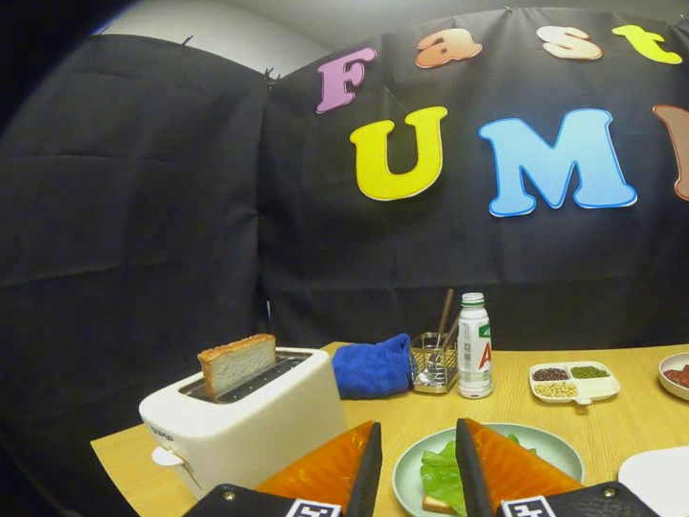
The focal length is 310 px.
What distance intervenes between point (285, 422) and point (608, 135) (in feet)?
2.797

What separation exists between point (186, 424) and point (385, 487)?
0.238 metres

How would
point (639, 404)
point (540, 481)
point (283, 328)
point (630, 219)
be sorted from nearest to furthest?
point (540, 481) → point (639, 404) → point (630, 219) → point (283, 328)

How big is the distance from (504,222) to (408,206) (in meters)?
0.260

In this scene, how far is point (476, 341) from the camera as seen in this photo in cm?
45.1

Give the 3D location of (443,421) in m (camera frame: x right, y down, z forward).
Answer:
(0.140, 0.284, 0.400)

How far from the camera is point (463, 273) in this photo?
721mm

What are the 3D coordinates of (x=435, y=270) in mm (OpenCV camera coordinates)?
(228, 31, 767)

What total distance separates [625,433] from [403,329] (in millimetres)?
638

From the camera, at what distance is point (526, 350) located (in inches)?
24.27

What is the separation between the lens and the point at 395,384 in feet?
1.685

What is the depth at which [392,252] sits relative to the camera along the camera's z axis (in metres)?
0.845

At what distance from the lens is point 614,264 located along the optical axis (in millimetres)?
491

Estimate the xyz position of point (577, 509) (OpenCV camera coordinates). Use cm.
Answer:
(5.2, 7.0, 3.5)

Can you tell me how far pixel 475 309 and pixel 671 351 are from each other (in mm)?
500

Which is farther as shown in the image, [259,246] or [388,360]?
[259,246]

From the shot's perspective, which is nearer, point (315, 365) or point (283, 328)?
point (315, 365)

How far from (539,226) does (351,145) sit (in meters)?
0.626

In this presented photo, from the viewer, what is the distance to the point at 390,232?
84.9 cm

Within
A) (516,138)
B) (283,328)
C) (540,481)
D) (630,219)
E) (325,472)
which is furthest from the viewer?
(283,328)

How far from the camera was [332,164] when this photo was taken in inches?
38.53

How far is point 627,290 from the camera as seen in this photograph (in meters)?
0.472

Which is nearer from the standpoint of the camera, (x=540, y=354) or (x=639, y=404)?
(x=639, y=404)
